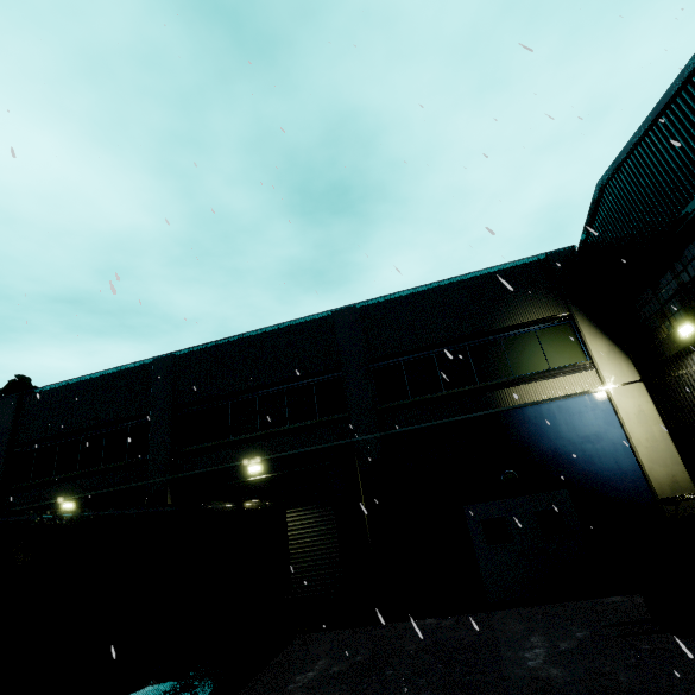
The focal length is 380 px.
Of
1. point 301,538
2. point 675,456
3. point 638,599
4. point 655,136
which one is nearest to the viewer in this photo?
point 655,136

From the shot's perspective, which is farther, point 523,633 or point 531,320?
point 531,320

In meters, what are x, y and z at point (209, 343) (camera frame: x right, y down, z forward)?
(-5.70, -0.17, 15.67)

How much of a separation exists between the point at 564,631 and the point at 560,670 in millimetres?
1921

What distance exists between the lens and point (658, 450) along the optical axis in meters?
10.7

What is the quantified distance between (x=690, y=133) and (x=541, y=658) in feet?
35.3

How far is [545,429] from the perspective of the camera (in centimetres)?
1178

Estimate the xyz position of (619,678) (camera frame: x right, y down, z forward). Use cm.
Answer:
(424, 516, 608)

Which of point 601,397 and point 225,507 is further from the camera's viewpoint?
point 601,397

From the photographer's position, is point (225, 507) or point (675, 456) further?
point (675, 456)

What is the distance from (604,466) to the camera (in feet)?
36.4

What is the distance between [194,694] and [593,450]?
11.8 meters

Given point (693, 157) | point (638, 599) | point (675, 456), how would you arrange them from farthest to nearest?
point (675, 456) → point (638, 599) → point (693, 157)

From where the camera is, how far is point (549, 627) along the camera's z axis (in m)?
8.57

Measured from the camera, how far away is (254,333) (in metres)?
15.4

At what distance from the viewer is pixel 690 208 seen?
8.27m

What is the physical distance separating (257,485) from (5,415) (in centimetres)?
1270

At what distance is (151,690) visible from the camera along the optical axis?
8.93m

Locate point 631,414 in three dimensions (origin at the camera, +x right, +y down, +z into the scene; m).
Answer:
(8.27, 1.92, 11.18)

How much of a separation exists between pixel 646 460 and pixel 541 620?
17.3ft

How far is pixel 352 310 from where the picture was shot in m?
14.6

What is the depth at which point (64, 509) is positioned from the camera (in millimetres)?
5429

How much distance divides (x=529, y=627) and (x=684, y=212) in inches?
392
